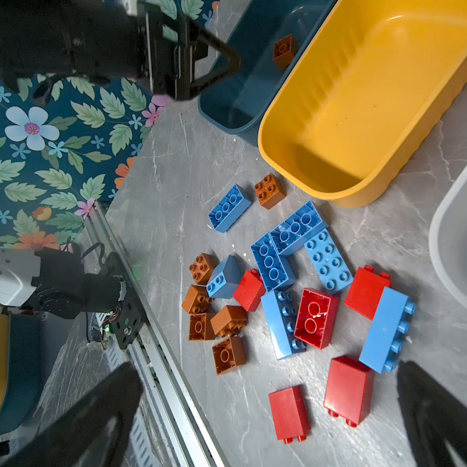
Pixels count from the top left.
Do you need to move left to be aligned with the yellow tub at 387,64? no
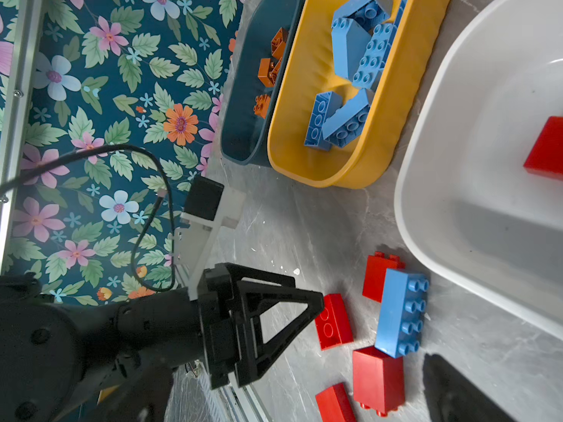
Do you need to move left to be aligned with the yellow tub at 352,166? no
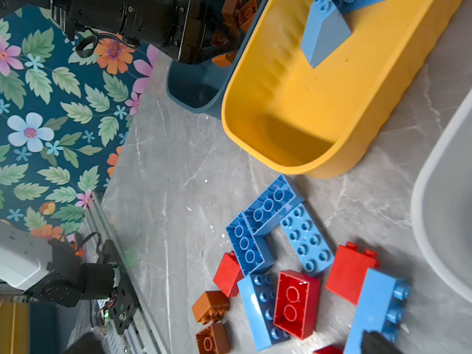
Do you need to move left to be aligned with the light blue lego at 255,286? no
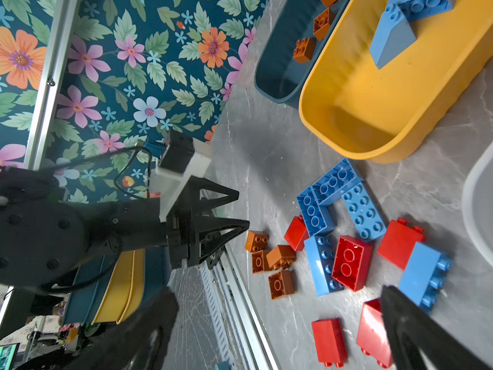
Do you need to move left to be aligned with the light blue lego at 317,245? no
